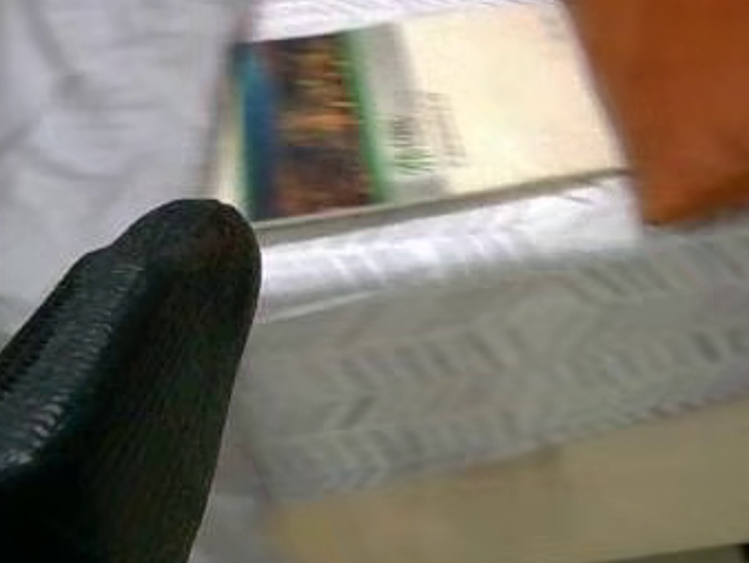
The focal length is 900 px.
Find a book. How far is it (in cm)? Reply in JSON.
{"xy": [453, 105], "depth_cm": 60.0}
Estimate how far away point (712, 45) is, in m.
0.492
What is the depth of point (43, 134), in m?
0.546
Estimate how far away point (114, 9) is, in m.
0.676
